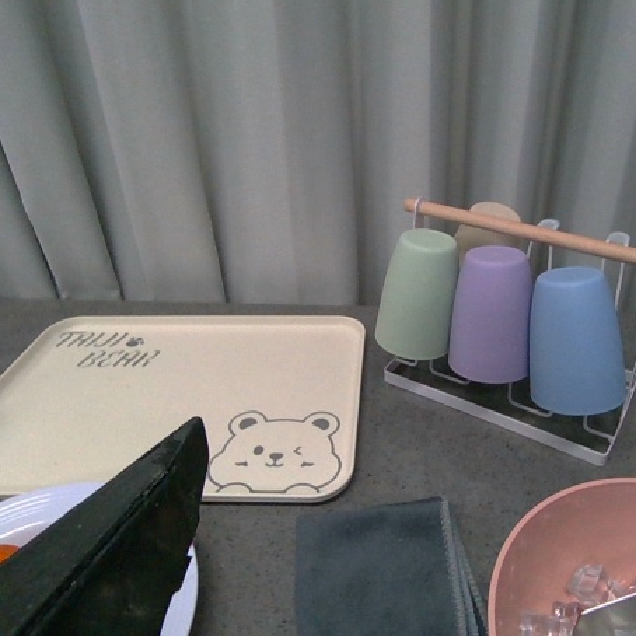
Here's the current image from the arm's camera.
Of the two objects the pink bowl at (622, 524) and the plate at (14, 520), the farther one from the fingertips is the plate.
To place the plate at (14, 520) at the grey cloth at (383, 569), the robot would have to move it horizontally to the right in the image.
